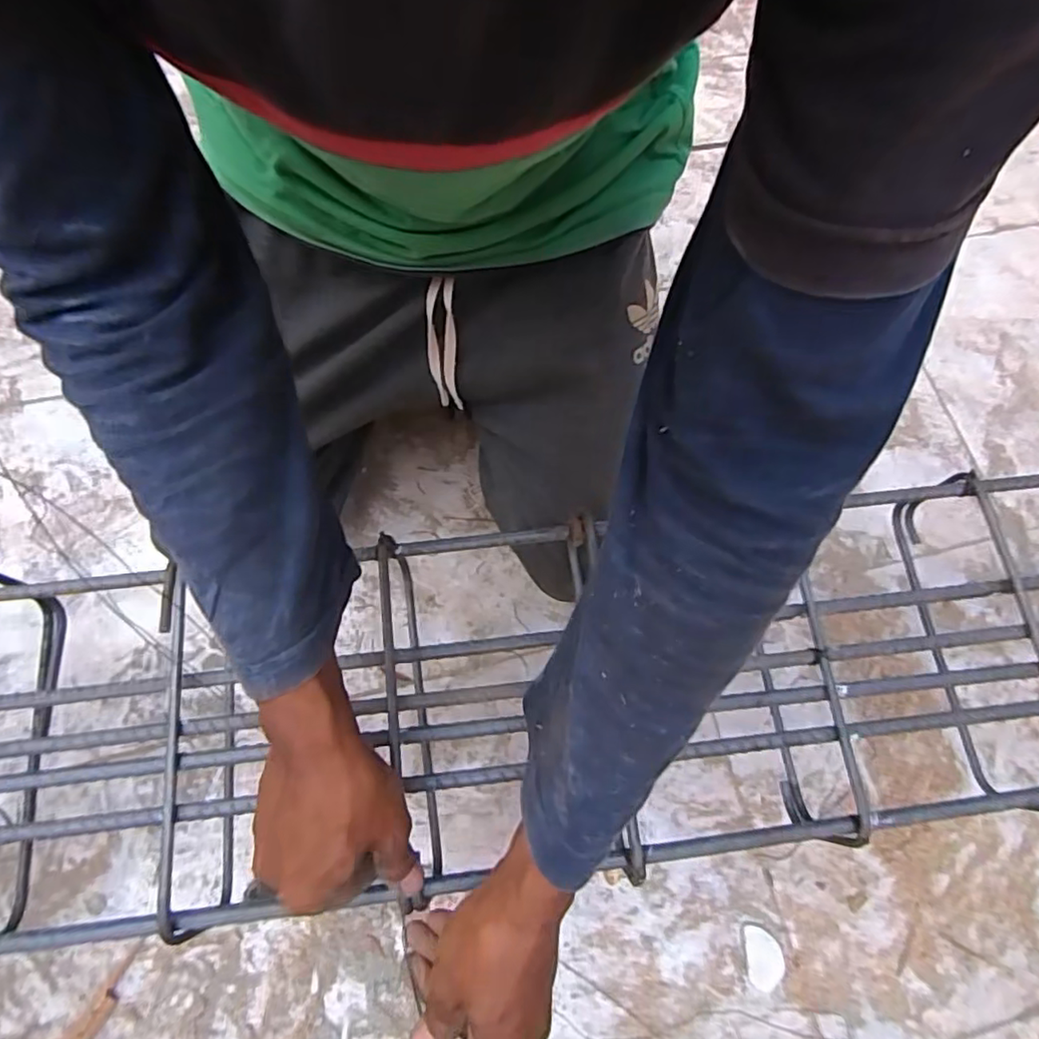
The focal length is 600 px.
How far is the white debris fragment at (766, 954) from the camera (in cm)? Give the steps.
Edge pixels: (759, 925), (768, 994)
Physical size ~ 5.9 cm
Apparent size = sqrt((768 - 759)**2 + (994 - 925)**2) = 70 px
Distance = focal length * physical size / apparent size = 600 * 5.9 / 70 = 50.6 cm
